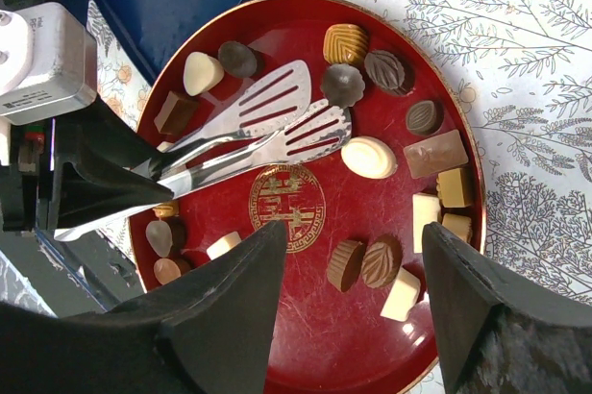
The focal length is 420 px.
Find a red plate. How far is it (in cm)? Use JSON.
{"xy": [350, 357], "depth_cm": 29.9}
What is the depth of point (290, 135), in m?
0.282
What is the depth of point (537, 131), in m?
0.245
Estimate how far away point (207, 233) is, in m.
0.353
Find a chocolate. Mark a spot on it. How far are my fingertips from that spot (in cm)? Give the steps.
Where the fingertips would meet: at (353, 231), depth ~ 14.9 cm
Chocolate: at (347, 255), depth ~ 27.7 cm
Ahead = object depth - fingertip depth = 27.7 - 14.9 = 12.8 cm
Right of the fingertips ~ -0.5 cm
Down from the fingertips ~ 3.1 cm
Straight-line distance = sqrt(ahead**2 + right**2 + down**2) = sqrt(12.8**2 + (-0.5)**2 + 3.1**2) = 13.2 cm
